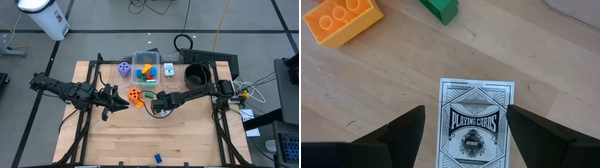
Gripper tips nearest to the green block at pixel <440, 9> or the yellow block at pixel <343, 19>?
The green block

